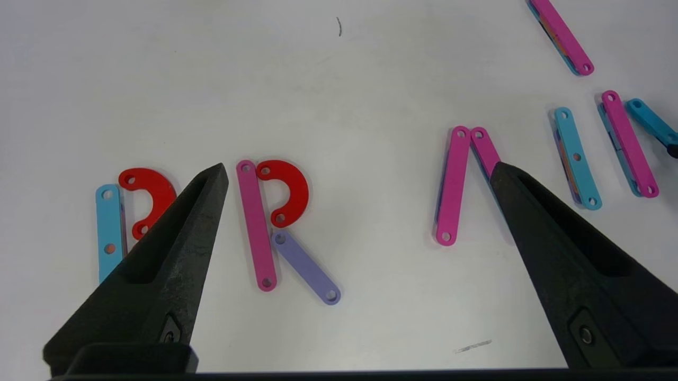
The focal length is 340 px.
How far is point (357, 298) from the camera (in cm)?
32.5
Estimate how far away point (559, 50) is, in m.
0.431
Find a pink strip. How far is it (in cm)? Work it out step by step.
Location: (248, 181)
Opposite edges: (245, 160), (268, 290)
Apparent size = sqrt((268 - 245)^2 + (290 - 160)^2) = 132 px
Physical size ≈ 13.0 cm
Depth = focal length * physical size / apparent size = 340 * 13.0 / 132 = 33.5 cm
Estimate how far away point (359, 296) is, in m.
0.325
